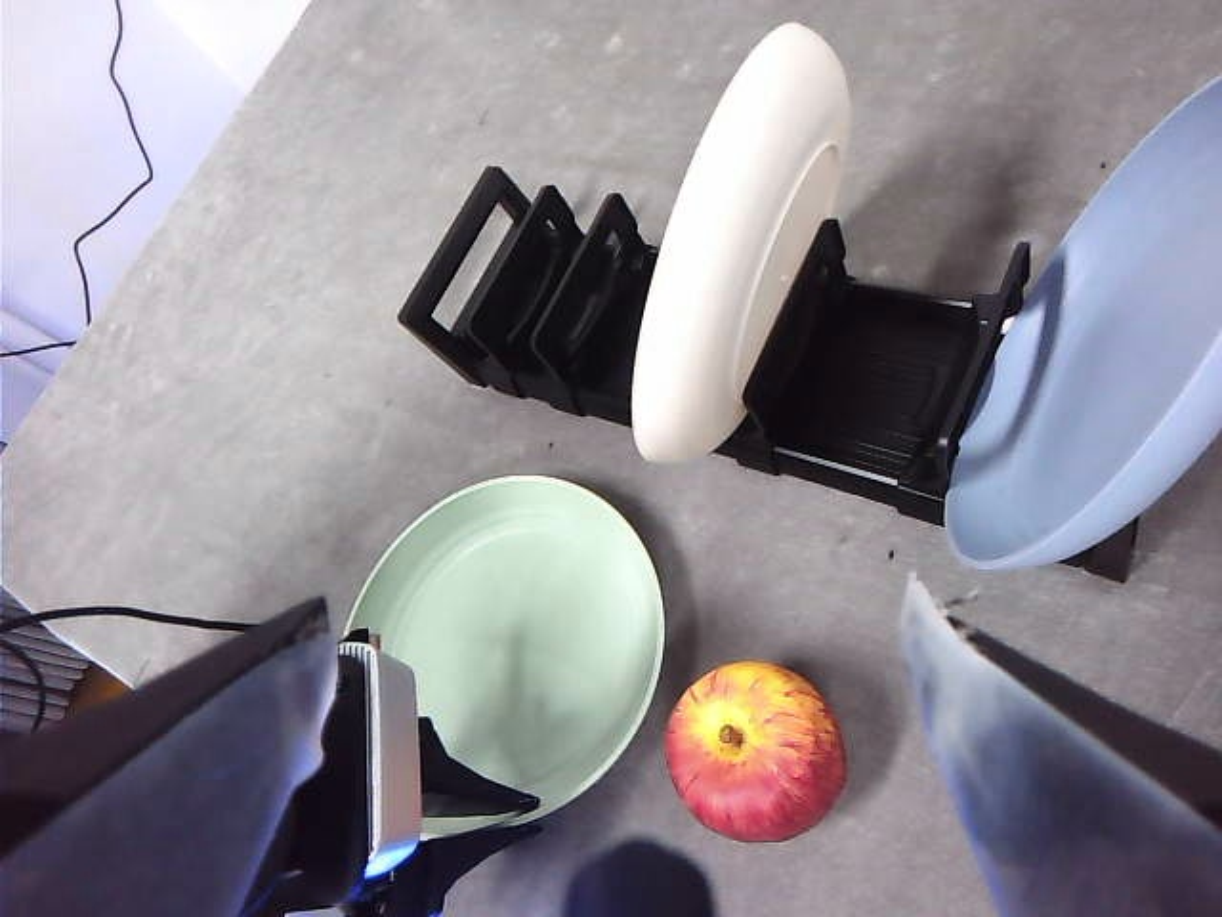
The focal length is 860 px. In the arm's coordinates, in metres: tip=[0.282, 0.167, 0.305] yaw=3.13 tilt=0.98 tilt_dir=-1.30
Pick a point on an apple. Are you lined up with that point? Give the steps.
Apple: pixel (755, 751)
Where the gripper would land if it went straight down: (881, 855)
Error right in the image ≈ -0.036 m
Error up in the image ≈ 0.033 m
Image right, in the arm's axes = (cos(yaw), sin(yaw)) = (cos(3.13), sin(3.13)) = (-1.000, 0.012)
Image up, in the arm's axes = (-sin(yaw), cos(yaw)) = (-0.012, -1.000)
Move = error right × image right + error up × image up = -0.036 × (-1.000, 0.012) + 0.033 × (-0.012, -1.000) = (0.036, -0.033) m
New position = tip + move = (0.282, 0.167) + (0.036, -0.033) = (0.318, 0.134) m
Distance to move = √(0.036² + (-0.033)²) = 0.049 m
Lined up (within 0.02 m)? 0.049 ≥ 0.02, so no
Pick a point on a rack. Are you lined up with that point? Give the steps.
Rack: pixel (879, 392)
Where the gripper would land if it went straight down: (881, 855)
Error right in the image ≈ 0.034 m
Error up in the image ≈ 0.215 m
Image right, in the arm's axes = (cos(yaw), sin(yaw)) = (cos(3.13), sin(3.13)) = (-1.000, 0.012)
Image up, in the arm's axes = (-sin(yaw), cos(yaw)) = (-0.012, -1.000)
Move = error right × image right + error up × image up = 0.034 × (-1.000, 0.012) + 0.215 × (-0.012, -1.000) = (-0.037, -0.215) m
New position = tip + move = (0.282, 0.167) + (-0.037, -0.215) = (0.245, -0.048) m
Distance to move = √((-0.037)² + (-0.215)²) = 0.218 m
Lined up (within 0.02 m)? 0.218 ≥ 0.02, so no
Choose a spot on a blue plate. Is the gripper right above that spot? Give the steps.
Blue plate: pixel (1108, 344)
Where the gripper would land if it went straight down: (881, 855)
Error right in the image ≈ 0.127 m
Error up in the image ≈ 0.179 m
Image right, in the arm's axes = (cos(yaw), sin(yaw)) = (cos(3.13), sin(3.13)) = (-1.000, 0.012)
Image up, in the arm's axes = (-sin(yaw), cos(yaw)) = (-0.012, -1.000)
Move = error right × image right + error up × image up = 0.127 × (-1.000, 0.012) + 0.179 × (-0.012, -1.000) = (-0.129, -0.177) m
New position = tip + move = (0.282, 0.167) + (-0.129, -0.177) = (0.153, -0.010) m
Distance to move = √((-0.129)² + (-0.177)²) = 0.219 m
Lined up (within 0.02 m)? 0.219 ≥ 0.02, so no
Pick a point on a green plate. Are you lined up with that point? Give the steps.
Green plate: pixel (516, 621)
Where the gripper would land if it went straight down: (881, 855)
Error right in the image ≈ -0.178 m
Error up in the image ≈ 0.123 m
Image right, in the arm's axes = (cos(yaw), sin(yaw)) = (cos(3.13), sin(3.13)) = (-1.000, 0.012)
Image up, in the arm's axes = (-sin(yaw), cos(yaw)) = (-0.012, -1.000)
Move = error right × image right + error up × image up = -0.178 × (-1.000, 0.012) + 0.123 × (-0.012, -1.000) = (0.177, -0.125) m
New position = tip + move = (0.282, 0.167) + (0.177, -0.125) = (0.459, 0.042) m
Distance to move = √(0.177² + (-0.125)²) = 0.217 m
Lined up (within 0.02 m)? 0.217 ≥ 0.02, so no
